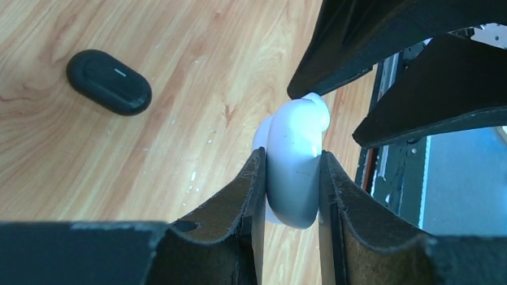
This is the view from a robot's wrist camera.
Q: For a two-finger grasp, how wide is the black oval case?
A: about 1.5 in
Q: Checking: how far is the black oval case from my camera right now?
A: about 10.9 in
